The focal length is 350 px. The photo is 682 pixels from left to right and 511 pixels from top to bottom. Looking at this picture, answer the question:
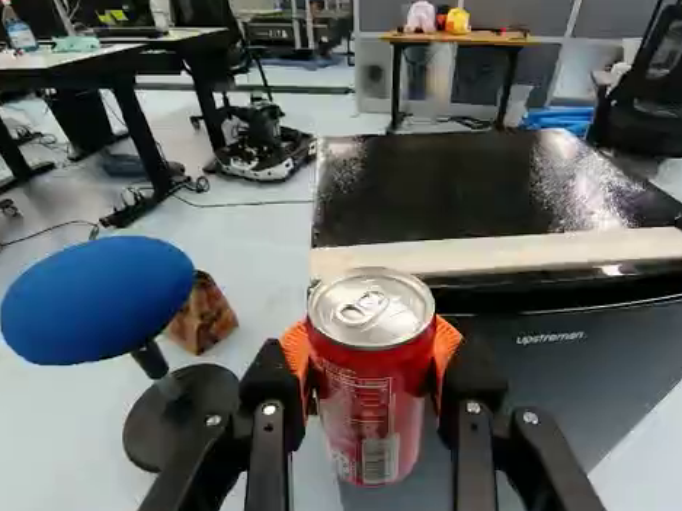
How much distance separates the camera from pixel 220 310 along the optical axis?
3.981 ft

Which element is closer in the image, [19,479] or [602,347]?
[602,347]

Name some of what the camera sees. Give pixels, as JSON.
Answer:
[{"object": "silver lid", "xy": [393, 331]}]

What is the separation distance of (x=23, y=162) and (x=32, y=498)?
2482 mm

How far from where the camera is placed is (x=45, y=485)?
0.925 meters

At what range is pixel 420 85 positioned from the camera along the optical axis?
10.133ft

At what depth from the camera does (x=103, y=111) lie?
3039 millimetres

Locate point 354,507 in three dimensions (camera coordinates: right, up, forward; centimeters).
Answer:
(2.5, -47.0, 63.2)

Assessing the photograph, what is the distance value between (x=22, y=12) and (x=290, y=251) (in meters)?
1.651

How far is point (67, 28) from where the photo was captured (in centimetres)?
172.3

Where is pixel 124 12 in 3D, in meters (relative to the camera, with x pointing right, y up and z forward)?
(-1.073, 1.209, 1.833)

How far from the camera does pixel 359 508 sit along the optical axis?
635 mm

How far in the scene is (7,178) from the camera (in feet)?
8.463

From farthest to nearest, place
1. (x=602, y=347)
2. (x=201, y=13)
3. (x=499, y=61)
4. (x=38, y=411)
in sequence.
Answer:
(x=499, y=61) > (x=201, y=13) > (x=38, y=411) > (x=602, y=347)

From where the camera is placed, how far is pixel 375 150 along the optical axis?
1.901ft

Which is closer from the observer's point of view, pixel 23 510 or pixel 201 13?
pixel 23 510

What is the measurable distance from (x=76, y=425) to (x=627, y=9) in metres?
3.874

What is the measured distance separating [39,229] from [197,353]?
4.813ft
